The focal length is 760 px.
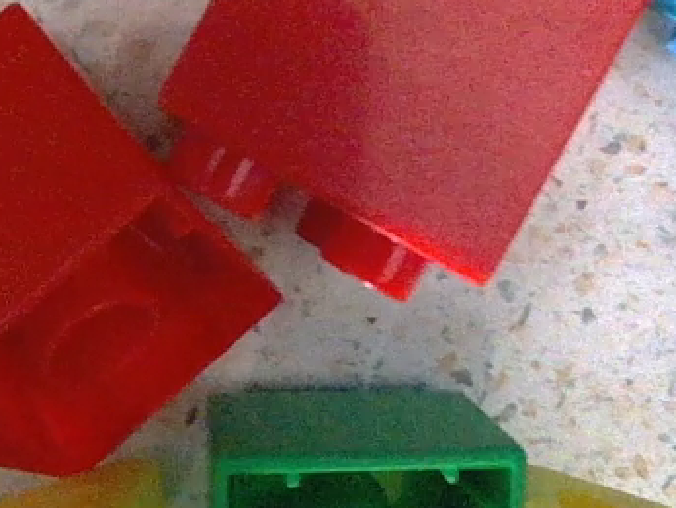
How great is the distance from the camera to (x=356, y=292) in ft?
0.314

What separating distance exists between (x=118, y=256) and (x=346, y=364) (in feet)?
0.121

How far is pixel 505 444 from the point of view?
82 millimetres

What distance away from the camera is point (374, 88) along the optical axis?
6.0 cm

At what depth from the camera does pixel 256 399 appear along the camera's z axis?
0.092m

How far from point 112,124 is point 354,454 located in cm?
4.0

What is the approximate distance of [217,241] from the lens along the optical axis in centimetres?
6.8

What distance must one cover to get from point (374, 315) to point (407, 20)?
0.148 ft

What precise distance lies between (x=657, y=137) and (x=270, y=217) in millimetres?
52

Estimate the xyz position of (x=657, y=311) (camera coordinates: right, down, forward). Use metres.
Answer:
(0.043, 0.008, 0.105)

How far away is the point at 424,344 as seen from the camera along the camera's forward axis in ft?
0.324

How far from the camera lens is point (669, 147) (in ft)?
0.333

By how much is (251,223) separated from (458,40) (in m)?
0.039

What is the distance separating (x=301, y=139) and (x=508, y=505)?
46mm

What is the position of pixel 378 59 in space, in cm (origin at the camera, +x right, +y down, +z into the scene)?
(0.3, -1.5, 6.0)

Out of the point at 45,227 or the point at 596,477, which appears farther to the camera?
the point at 596,477

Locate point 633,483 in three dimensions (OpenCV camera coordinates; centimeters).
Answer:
(4.1, 3.2, 10.9)

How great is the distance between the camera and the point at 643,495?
0.109 m

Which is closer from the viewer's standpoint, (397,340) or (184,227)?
(184,227)

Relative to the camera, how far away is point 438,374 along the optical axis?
0.327 ft

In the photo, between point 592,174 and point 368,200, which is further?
point 592,174
